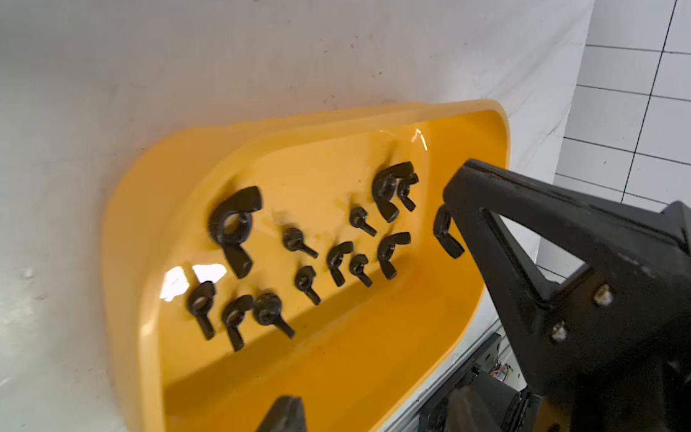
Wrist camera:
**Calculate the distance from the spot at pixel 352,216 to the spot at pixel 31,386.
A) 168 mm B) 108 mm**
A)

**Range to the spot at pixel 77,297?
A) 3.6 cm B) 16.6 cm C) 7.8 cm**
B)

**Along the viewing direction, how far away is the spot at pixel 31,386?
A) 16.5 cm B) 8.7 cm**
A)

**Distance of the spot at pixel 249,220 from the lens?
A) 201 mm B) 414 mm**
A)

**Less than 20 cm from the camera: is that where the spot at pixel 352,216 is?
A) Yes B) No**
B)

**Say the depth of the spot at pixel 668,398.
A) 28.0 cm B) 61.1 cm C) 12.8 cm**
C)

